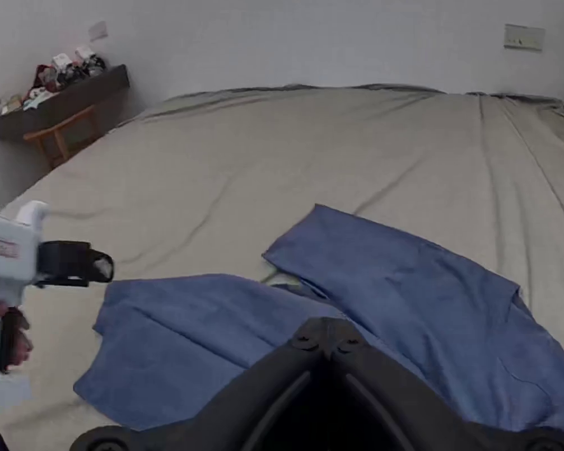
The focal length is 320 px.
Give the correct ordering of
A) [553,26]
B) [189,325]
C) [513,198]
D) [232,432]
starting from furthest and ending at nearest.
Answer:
[553,26] → [513,198] → [189,325] → [232,432]

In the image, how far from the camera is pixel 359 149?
78.1cm

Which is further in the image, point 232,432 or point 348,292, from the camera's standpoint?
point 348,292

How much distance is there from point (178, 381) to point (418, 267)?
0.372 meters

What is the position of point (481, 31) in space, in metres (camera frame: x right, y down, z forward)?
(0.761, -0.752, 0.911)

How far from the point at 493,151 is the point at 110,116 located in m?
2.100

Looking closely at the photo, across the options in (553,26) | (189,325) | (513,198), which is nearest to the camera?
(189,325)

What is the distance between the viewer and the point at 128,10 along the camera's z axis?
1.359 m

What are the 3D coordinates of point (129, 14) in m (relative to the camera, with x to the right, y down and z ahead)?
(-0.881, -1.106, 1.372)

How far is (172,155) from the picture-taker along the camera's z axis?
94.1 centimetres

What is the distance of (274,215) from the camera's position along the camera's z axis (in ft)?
2.019

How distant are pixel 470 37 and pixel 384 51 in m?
0.363

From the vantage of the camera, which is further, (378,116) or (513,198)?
(378,116)

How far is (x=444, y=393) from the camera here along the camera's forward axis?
29.5 cm

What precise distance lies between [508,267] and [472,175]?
28.0 centimetres

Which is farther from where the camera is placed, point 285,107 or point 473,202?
point 285,107

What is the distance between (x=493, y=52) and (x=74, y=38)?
7.830 feet

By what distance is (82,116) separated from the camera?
1392mm

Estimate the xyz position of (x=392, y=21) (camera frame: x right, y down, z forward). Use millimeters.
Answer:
(419, -806, 1030)

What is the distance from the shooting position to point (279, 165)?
2.541ft

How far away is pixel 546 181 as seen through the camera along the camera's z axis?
539 mm

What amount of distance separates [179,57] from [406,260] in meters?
1.535

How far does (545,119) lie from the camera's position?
31.24 inches
